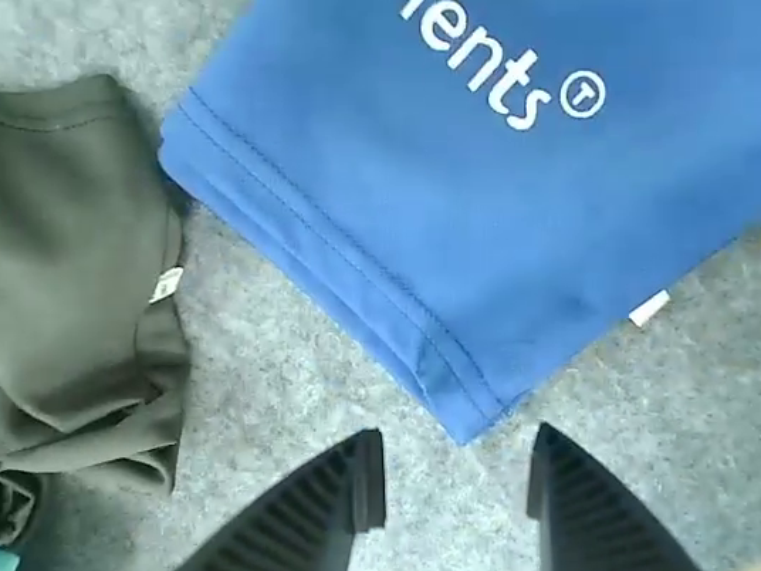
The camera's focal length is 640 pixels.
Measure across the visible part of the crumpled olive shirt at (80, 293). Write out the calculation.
Real span ≈ 12.3 cm
Endpoints: (80, 80), (80, 470)
Span in pixels = 470 - 80 = 390 px
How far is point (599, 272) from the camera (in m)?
0.197
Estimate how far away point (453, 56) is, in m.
0.186
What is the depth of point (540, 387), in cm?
22.3
